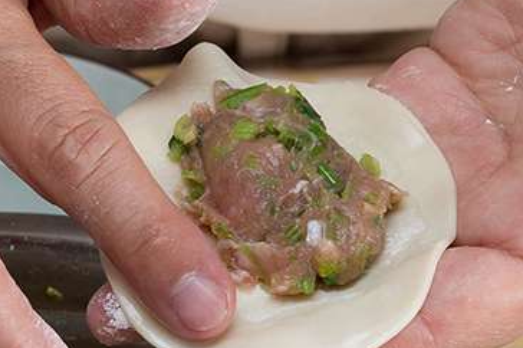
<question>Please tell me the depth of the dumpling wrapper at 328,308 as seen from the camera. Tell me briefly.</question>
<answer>0.561 metres or so.</answer>
